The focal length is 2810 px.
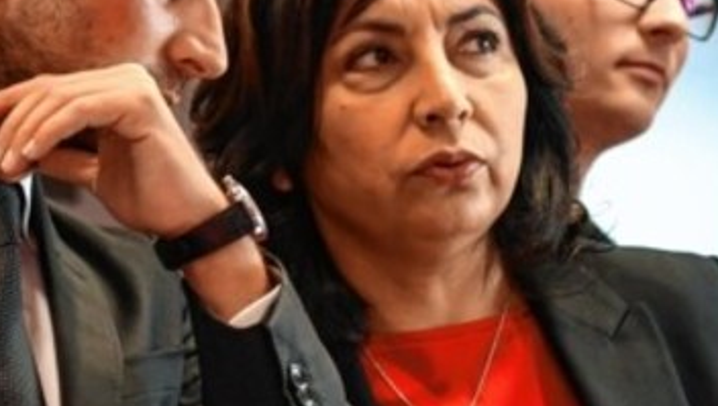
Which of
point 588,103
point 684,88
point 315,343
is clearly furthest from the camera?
point 684,88

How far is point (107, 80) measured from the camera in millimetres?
2115

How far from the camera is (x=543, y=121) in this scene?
252 cm

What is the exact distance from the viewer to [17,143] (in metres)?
2.06

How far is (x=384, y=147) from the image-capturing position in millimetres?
2359

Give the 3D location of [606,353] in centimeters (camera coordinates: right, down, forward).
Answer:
(21, 13, 240)

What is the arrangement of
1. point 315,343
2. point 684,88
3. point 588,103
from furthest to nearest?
1. point 684,88
2. point 588,103
3. point 315,343

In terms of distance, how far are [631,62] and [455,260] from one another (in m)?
0.75

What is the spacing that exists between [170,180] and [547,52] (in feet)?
1.68

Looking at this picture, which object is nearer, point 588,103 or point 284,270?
point 284,270

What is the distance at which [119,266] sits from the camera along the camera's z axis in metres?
2.31

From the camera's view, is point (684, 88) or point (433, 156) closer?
point (433, 156)

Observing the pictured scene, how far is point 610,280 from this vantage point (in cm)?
249

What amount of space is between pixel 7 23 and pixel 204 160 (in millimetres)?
322

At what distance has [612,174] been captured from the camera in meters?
5.20

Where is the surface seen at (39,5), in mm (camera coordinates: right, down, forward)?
(-251, -155, 2214)

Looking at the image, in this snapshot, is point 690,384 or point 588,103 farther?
point 588,103

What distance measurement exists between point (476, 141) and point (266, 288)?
0.27 meters

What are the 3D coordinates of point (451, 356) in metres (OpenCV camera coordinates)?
(0.08, 0.13, 2.40)

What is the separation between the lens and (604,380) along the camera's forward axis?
2.38 m

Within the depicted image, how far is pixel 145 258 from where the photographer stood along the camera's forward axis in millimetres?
2375

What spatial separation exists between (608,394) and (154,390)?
395 millimetres

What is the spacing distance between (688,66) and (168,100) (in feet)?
10.4
